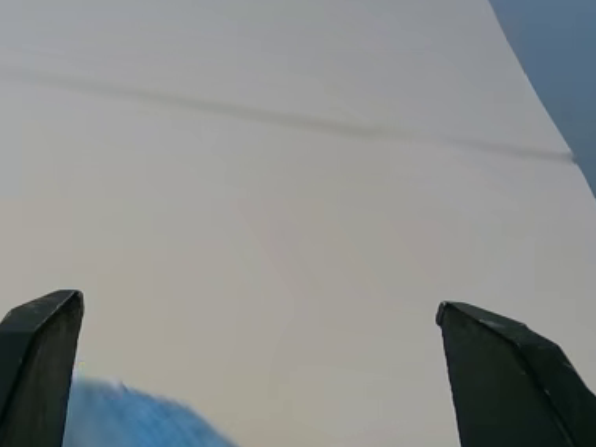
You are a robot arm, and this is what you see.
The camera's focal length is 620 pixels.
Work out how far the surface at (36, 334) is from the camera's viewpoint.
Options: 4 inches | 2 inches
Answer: 4 inches
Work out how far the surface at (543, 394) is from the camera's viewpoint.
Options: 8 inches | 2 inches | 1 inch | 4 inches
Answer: 4 inches
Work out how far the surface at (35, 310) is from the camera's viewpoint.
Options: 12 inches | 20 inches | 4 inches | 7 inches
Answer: 4 inches
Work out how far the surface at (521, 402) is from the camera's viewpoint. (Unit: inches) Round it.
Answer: 4 inches
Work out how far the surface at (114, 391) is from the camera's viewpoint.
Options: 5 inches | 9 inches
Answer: 9 inches
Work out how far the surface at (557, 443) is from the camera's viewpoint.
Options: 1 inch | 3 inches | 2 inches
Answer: 3 inches
